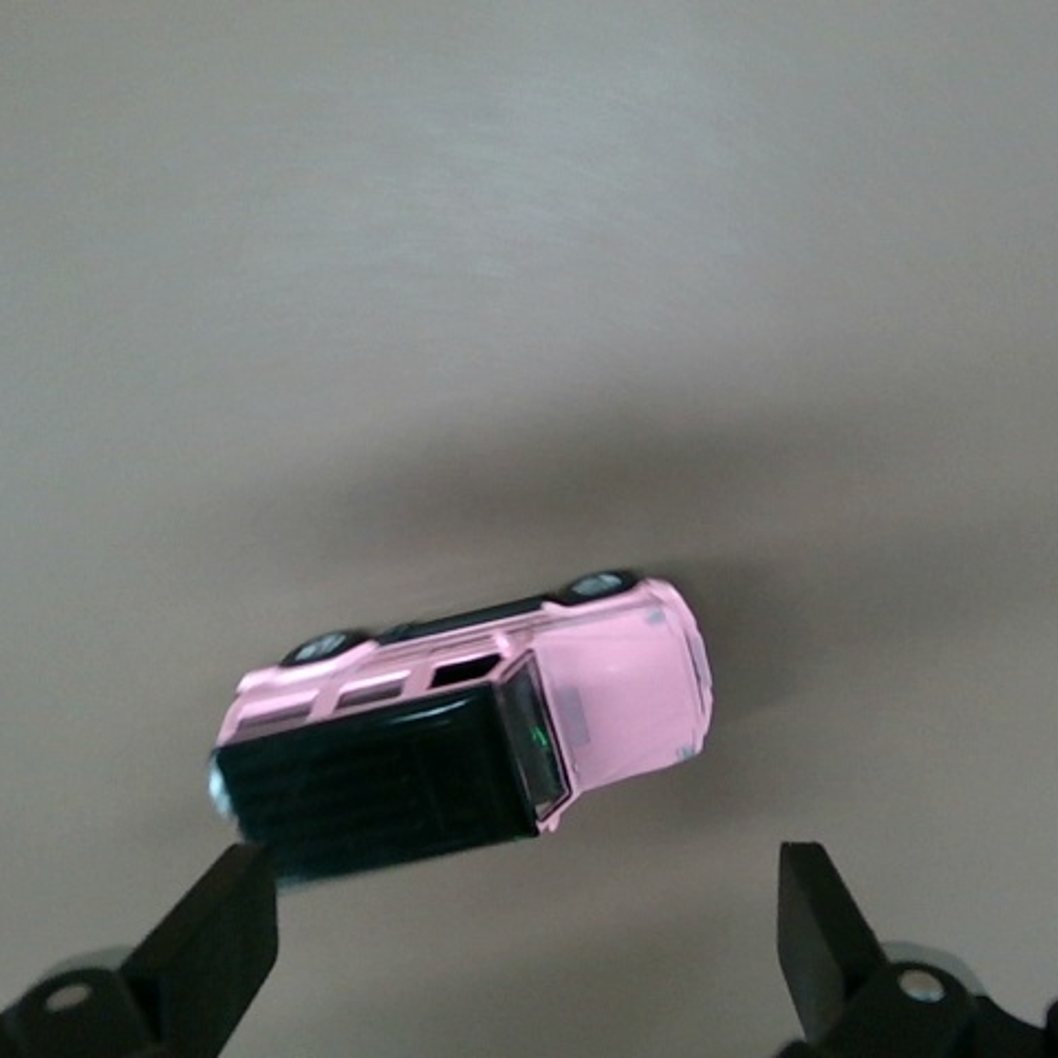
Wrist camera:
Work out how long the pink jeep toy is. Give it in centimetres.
Roughly 12.2cm.

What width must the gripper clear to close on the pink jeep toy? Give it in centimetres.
Looks like 6.0cm.

